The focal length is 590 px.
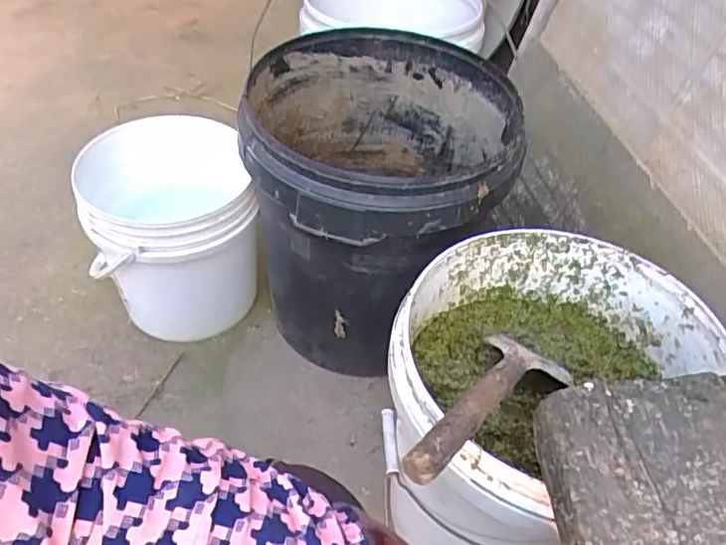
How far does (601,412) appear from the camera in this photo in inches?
16.25

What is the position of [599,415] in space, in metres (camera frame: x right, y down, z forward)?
(0.165, 0.100, 0.411)

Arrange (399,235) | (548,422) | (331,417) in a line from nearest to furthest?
(548,422), (399,235), (331,417)

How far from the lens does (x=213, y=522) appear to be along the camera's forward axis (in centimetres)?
23.0

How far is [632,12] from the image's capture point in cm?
84.2

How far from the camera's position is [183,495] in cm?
22.8

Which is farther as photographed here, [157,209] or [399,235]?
[157,209]

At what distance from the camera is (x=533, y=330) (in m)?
0.686

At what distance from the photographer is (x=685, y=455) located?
0.390m

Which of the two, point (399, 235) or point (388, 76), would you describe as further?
point (388, 76)

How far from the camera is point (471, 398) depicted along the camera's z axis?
1.545 ft

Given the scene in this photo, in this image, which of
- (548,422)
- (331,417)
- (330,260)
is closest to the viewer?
(548,422)

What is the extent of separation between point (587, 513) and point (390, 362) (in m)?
0.227

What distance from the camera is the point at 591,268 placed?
665mm

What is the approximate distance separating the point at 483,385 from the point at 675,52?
568mm

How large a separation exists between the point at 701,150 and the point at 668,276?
21.0cm

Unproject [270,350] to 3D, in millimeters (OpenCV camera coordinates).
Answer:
(-151, 126, 953)

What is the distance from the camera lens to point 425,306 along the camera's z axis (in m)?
0.631

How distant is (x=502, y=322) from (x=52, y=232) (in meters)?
0.845

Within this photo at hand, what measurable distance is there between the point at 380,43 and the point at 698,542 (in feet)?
2.586

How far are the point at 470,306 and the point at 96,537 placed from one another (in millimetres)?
541

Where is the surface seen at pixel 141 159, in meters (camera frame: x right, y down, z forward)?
(-0.356, -0.182, 0.947)

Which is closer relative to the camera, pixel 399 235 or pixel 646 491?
pixel 646 491
